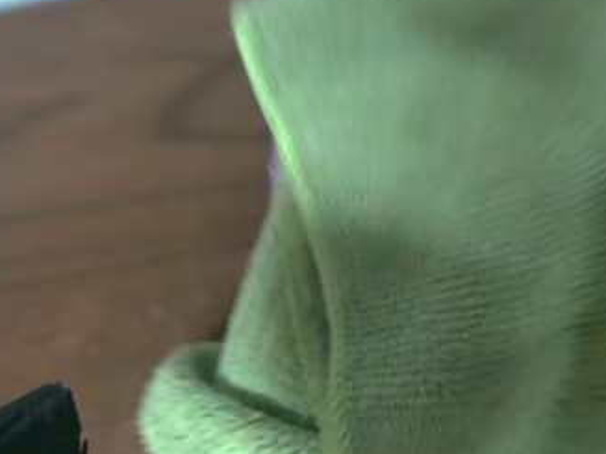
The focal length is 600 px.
Pixel x=147, y=315 vs pixel x=221, y=434: is the first one farther from the camera?

yes

How far into the scene is pixel x=54, y=221, counting from the camera? No need to be exact. Spell it out.

twenty-seven centimetres

For this image, determine the depth of pixel x=78, y=223. No need to be exact. Spell it out.

twenty-seven centimetres

What's the 3D distance pixel x=143, y=302 to pixel x=54, y=221? No need to be exact. Spell it out.

six centimetres

Guess how far pixel x=201, y=273 is from the lens. No need to be exact. Spell it out.

twenty-five centimetres

What distance is pixel x=143, y=302 from the camera at? No need to be exact. Spell it out.

twenty-five centimetres

Give the depth of pixel x=206, y=102 relative to the camera. No need to be exact. Spell it out.

twenty-eight centimetres

